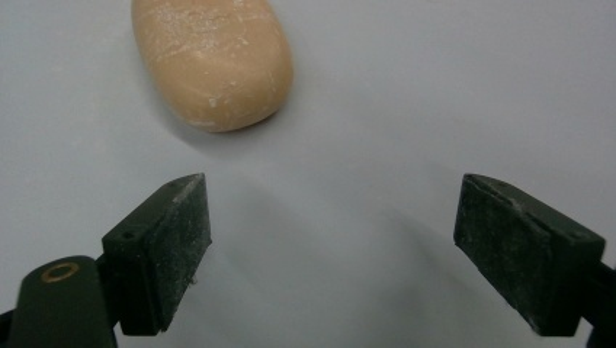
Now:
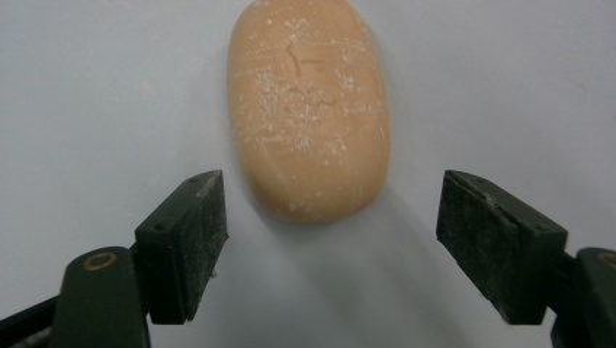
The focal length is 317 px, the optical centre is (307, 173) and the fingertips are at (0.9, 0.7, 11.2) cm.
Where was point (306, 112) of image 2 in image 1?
[206, 25]
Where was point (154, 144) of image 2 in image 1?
[73, 112]
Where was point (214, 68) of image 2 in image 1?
[124, 45]
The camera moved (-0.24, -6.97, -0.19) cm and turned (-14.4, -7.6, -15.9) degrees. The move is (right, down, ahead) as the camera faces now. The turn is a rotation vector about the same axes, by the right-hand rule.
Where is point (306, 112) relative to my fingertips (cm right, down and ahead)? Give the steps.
In image 1: (206, 25)
Lens distortion: small
With the camera's turn undone = (206, 25) rotated by (14.4, 7.6, 15.9) degrees = (299, -102)
Shift in y = -102 - 112 = -214 px
Pixels from centre = -102 - 173 = -275 px
Depth = (focal length · move down - pixels from centre · move ahead) / shift = (317 · (-6.97) - (-275) · (-0.19)) / (-214) = (-2209.49 - 52.25) / (-214) = -2261.74 / (-214) = 10.6 cm
Right of the camera = (x - centre x) · depth / focal length = (306 - 307) · 10.6 / 317 = 0.0 cm
Down from the camera = (y - centre y) · depth / focal length = (112 - 173) · 10.6 / 317 = -2.0 cm
From the fingertips = (right, down, depth) - fingertips = (0.0, -2.0, 10.6) - (0.9, 0.7, 11.2) = (-0.9, -2.7, -0.6) cm
If I closed now, would that point be between the fingertips? no
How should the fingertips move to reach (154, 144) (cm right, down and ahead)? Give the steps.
In image 1: (73, 112)
Lens distortion: small
With the camera's turn undone = (73, 112) rotated by (14.4, 7.6, 15.9) degrees = (148, -27)
Shift in y = -27 - 144 = -171 px
Pixels from centre = -27 - 173 = -200 px
Depth = (focal length · move down - pixels from centre · move ahead) / shift = (317 · (-6.97) - (-200) · (-0.19)) / (-171) = (-2209.49 - 38) / (-171) = -2247.49 / (-171) = 13.1 cm
Right of the camera = (x - centre x) · depth / focal length = (154 - 307) · 13.1 / 317 = -6.3 cm
Down from the camera = (y - centre y) · depth / focal length = (144 - 173) · 13.1 / 317 = -1.2 cm
From the fingertips = (right, down, depth) - fingertips = (-6.3, -1.2, 13.1) - (0.9, 0.7, 11.2) = (-7.2, -1.9, 1.9) cm
If I closed now, would that point be between the fingertips? no
